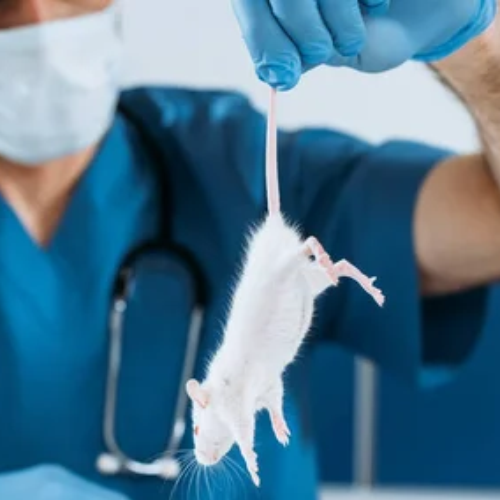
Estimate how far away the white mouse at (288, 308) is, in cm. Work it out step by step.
Edges: (273, 90), (254, 484)
Actual span ~ 17.7 cm
Span in the image = sqrt((273 - 254)**2 + (484 - 90)**2) = 394 px
Focal length ~ 1260 px
Depth = focal length * actual span / span in the image = 1260 * 17.7 / 394 = 56.6 cm
